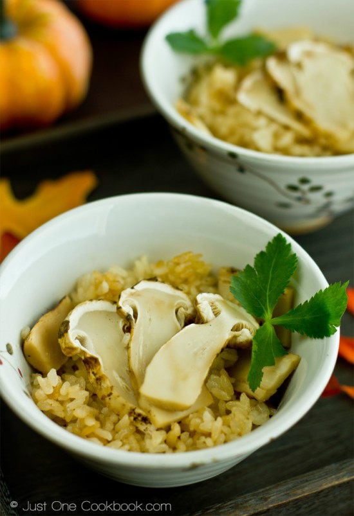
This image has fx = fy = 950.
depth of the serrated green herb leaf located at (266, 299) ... 320 mm.
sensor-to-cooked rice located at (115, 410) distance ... 306 mm.
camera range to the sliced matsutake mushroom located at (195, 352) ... 309 mm.
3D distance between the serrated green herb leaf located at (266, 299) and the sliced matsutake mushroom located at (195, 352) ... 32 mm.
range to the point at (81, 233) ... 345 mm.
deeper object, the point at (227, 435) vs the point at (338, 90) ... The point at (338, 90).
